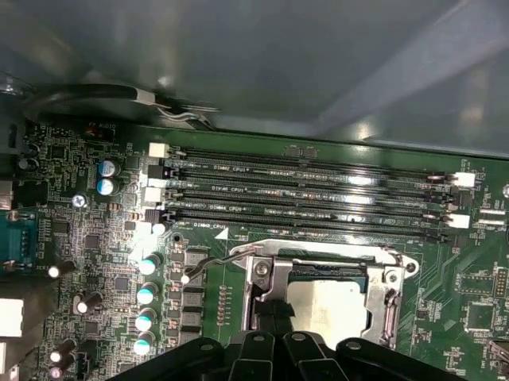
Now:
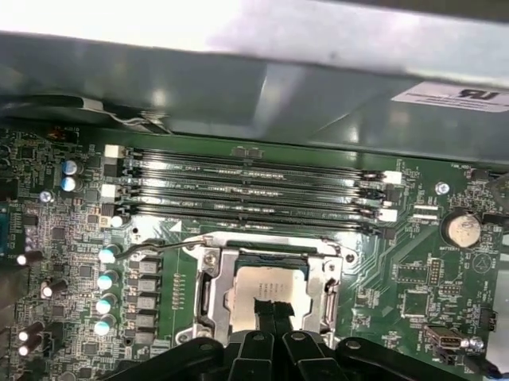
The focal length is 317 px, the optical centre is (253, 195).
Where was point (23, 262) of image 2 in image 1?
[55, 274]
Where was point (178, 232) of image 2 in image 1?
[224, 240]
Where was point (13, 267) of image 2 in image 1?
[44, 280]
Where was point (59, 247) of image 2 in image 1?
[92, 257]
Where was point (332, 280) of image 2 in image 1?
[392, 292]
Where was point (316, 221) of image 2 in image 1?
[375, 227]
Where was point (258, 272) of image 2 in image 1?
[311, 285]
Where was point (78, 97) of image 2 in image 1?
[132, 87]
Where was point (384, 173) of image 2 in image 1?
[454, 175]
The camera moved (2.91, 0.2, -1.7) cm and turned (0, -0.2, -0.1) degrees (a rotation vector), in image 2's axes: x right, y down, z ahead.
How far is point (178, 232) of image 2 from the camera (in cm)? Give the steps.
Match in image 1: (224, 240)
Lens distortion: small
Corrected for the turn = (224, 240) rotated by (0, 0.2, 0.1) degrees = (225, 240)
Disparity in x = 225 − 178 = 47 px
Pixels from centre = 225 − 253 = -28 px
Depth = (focal length × move right − pixels from centre × move ahead) / disparity = (317 × 2.91 − (-28) × (-1.7)) / 47 = (922.47 − 47.6) / 47 = 874.87 / 47 = 18.6 cm
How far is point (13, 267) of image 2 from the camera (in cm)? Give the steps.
Match in image 1: (44, 280)
Lens distortion: small
Corrected for the turn = (44, 280) rotated by (0, 0.2, 0.1) degrees = (45, 279)
Disparity in x = 45 − 13 = 32 px
Pixels from centre = 45 − 253 = -208 px
Depth = (focal length × move right − pixels from centre × move ahead) / disparity = (317 × 2.91 − (-208) × (-1.7)) / 32 = (922.47 − 353.6) / 32 = 568.87 / 32 = 17.8 cm
